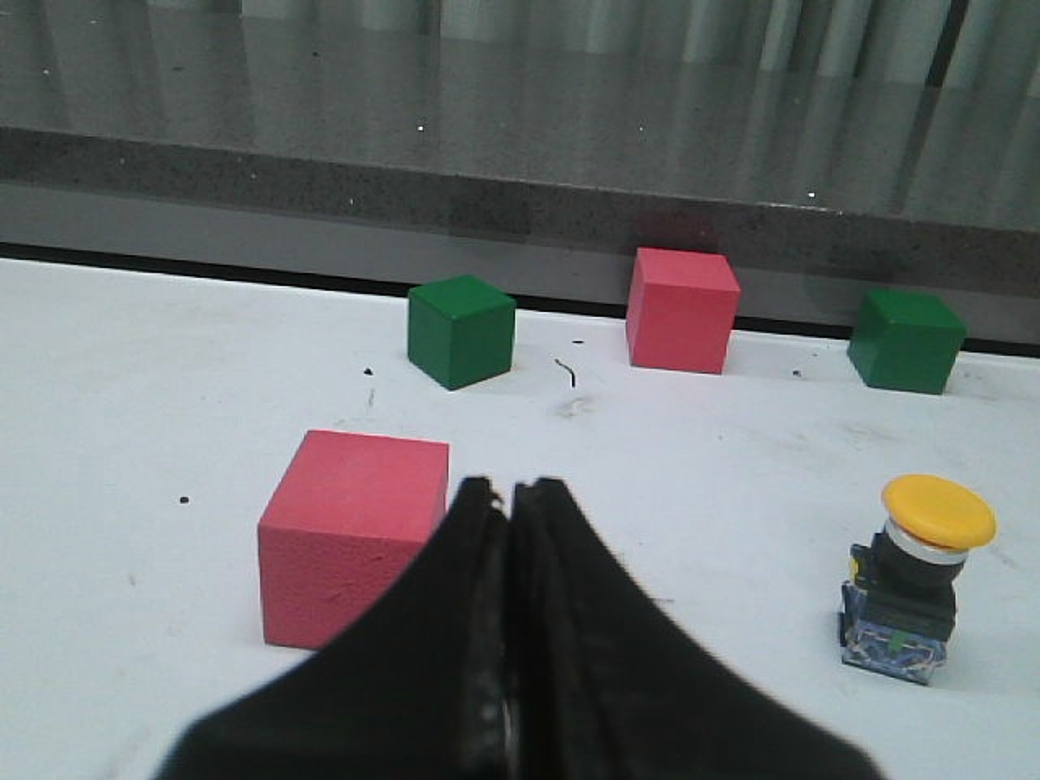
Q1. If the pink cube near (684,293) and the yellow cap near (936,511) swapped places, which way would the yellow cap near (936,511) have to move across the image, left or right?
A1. left

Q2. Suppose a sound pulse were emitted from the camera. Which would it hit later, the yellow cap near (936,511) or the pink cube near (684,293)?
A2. the pink cube

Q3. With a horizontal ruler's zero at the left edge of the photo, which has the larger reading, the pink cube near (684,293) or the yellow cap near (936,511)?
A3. the yellow cap

